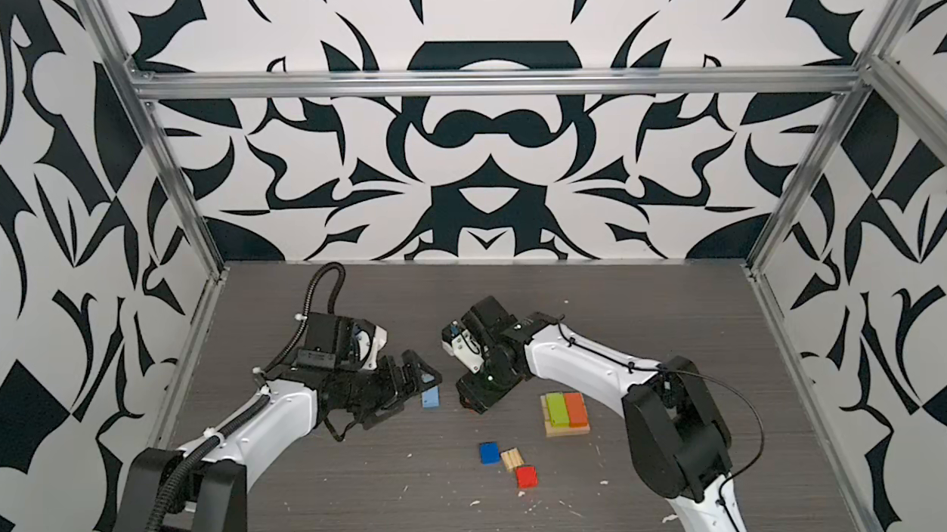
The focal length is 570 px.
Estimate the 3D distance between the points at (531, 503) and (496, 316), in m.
0.307
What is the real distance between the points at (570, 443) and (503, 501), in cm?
15.3
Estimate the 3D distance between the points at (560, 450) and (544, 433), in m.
0.040
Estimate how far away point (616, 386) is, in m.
0.627
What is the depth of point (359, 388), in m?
0.784
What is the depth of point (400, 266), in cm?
125.7
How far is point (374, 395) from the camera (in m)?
0.801
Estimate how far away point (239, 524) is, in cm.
48.8
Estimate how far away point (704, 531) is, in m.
0.619
